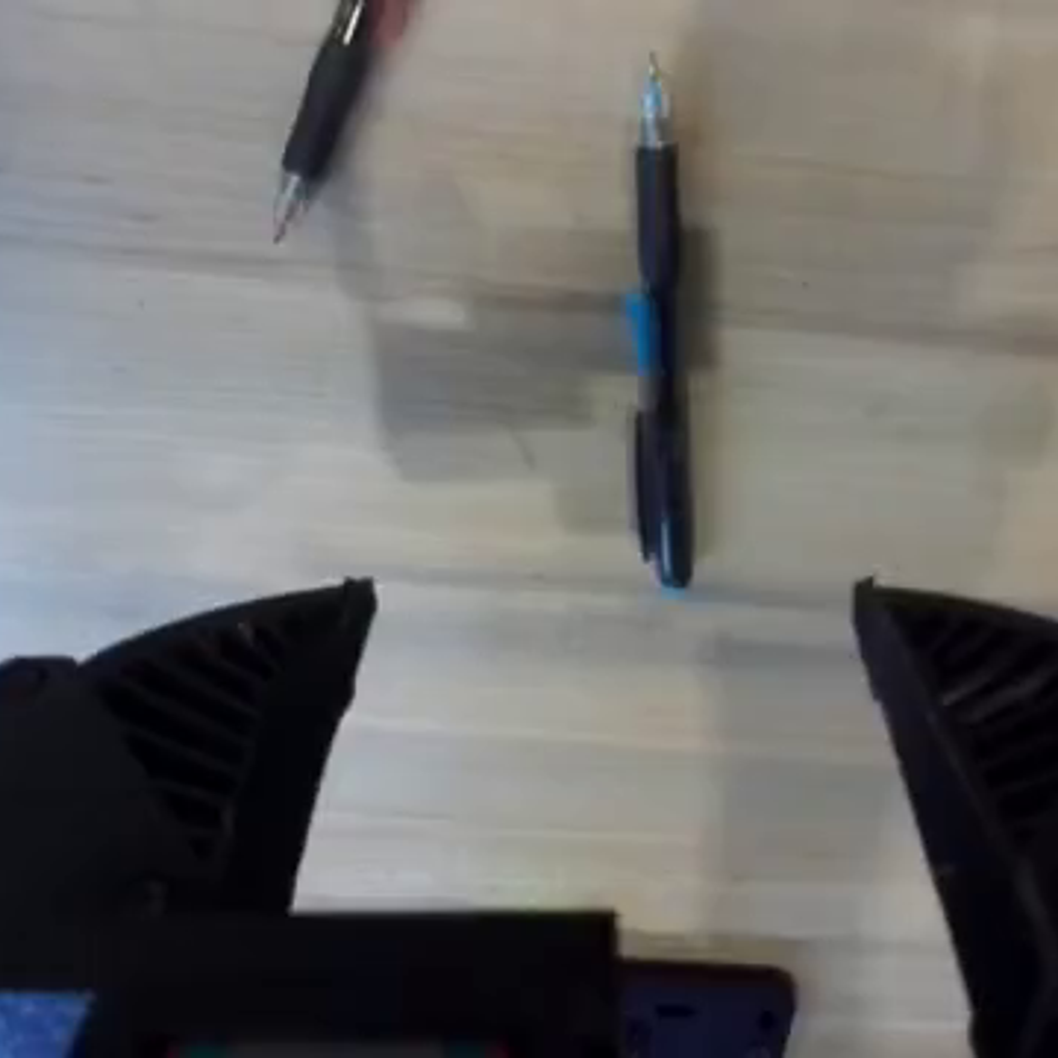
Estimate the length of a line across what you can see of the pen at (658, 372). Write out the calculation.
Physical span ≈ 14.1 cm
Endpoints: (647, 81), (667, 586)
Apparent span = √((667 - 647)² + (586 - 81)²) = 505 px
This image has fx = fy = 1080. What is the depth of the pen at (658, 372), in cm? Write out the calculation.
Distance = focal length · physical span / apparent span = 1080 · 14.1 / 505 = 30.2 cm
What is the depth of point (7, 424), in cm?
30.5
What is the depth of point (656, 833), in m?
0.379
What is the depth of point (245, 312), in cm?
29.4
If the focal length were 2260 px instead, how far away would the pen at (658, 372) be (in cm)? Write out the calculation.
Distance = focal length · physical span / apparent span = 2260 · 14.1 / 505 = 63.1 cm
